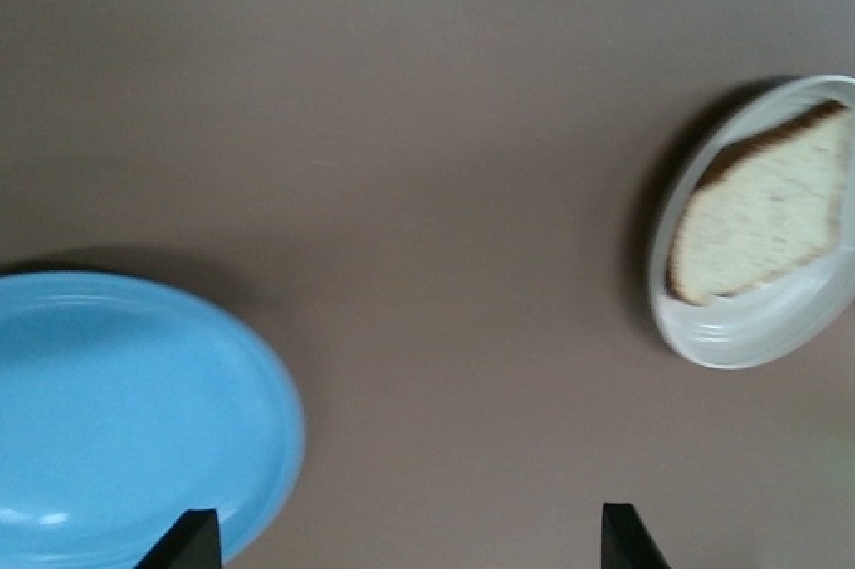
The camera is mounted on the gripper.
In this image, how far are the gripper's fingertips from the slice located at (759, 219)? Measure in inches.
12.8 in.
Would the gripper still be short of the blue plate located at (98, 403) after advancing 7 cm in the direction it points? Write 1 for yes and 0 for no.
1
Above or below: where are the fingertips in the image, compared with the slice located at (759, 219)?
Below.
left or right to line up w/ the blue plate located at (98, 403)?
Left.
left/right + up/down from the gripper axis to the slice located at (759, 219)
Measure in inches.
7.9 in to the right, 3.0 in up.
